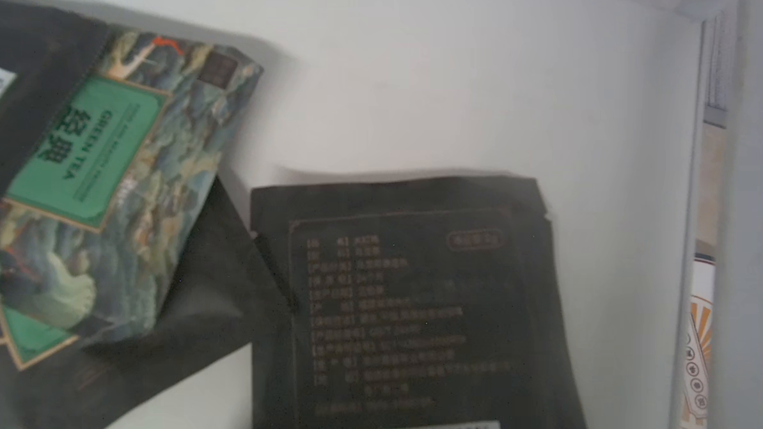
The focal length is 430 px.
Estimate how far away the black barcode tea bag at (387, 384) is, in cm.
10.2
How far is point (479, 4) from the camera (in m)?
0.14
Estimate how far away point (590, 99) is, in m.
0.13
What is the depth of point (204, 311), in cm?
10.2
